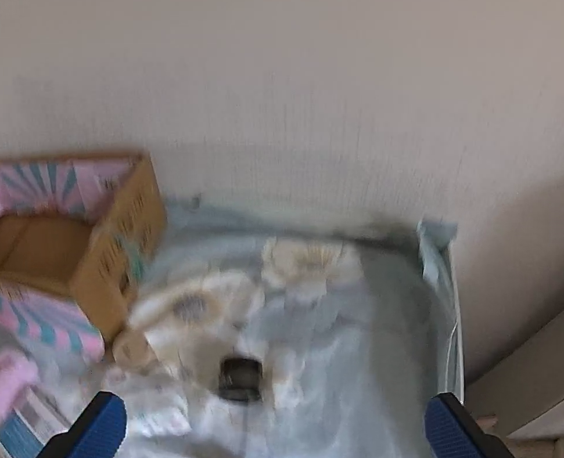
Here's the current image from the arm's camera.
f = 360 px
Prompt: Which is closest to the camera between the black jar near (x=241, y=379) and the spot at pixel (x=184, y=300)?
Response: The closer one is the black jar near (x=241, y=379).

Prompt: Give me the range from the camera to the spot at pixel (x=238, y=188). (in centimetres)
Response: Close to 35.7 centimetres.

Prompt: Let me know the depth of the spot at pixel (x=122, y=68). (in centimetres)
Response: Depth: 29.9 centimetres.

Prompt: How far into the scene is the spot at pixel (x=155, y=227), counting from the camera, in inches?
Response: Roughly 13.7 inches from the viewpoint.

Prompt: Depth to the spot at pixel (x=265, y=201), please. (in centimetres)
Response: The depth is 36.3 centimetres.

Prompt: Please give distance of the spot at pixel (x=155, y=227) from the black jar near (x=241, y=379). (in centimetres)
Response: That's roughly 18.1 centimetres.

